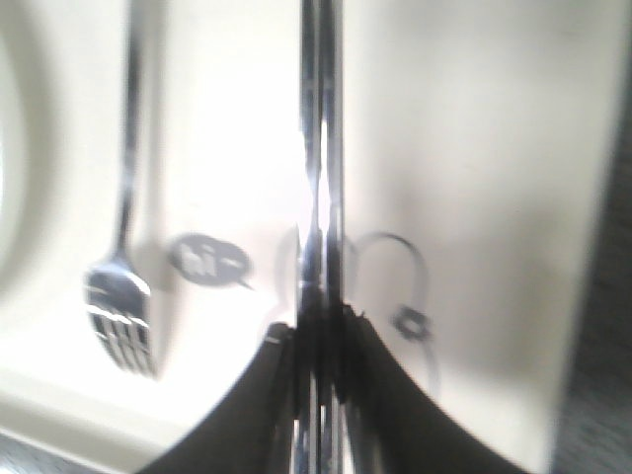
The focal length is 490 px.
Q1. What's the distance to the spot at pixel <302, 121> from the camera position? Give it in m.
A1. 0.121m.

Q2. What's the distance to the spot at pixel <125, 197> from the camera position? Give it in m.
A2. 0.177m.

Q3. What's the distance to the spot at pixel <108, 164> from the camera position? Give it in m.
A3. 0.177m.

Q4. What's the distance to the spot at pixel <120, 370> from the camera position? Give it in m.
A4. 0.191m.

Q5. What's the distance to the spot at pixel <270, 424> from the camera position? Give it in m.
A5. 0.073m.

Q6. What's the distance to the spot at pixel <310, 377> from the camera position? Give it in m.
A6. 0.102m.

